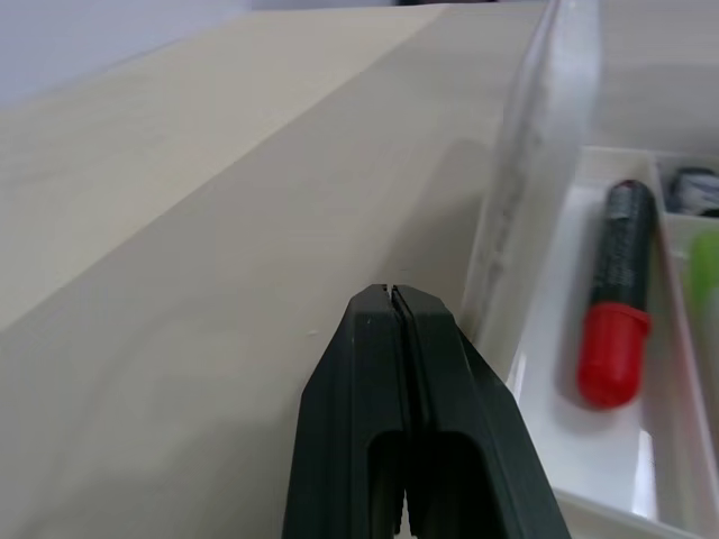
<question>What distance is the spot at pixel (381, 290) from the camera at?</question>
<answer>roughly 8.7 centimetres</answer>
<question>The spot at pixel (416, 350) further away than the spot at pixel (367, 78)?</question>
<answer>no</answer>
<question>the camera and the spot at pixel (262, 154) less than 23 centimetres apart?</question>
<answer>no</answer>
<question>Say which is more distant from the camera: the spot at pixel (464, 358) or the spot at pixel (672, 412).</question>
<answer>the spot at pixel (672, 412)</answer>
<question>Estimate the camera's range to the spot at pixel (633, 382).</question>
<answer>roughly 13.0 centimetres</answer>
